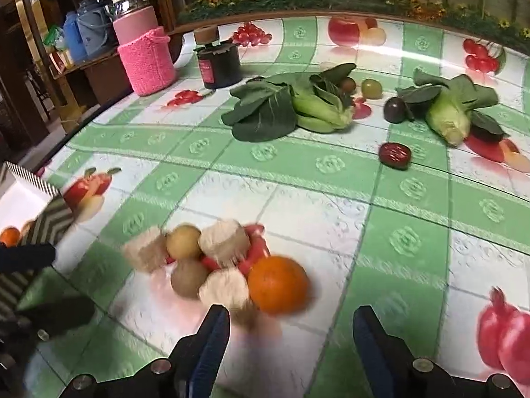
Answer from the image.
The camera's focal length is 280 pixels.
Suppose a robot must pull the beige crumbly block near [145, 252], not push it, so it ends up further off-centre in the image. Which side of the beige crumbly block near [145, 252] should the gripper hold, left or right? Left
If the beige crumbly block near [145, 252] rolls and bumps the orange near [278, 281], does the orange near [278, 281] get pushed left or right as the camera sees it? Right
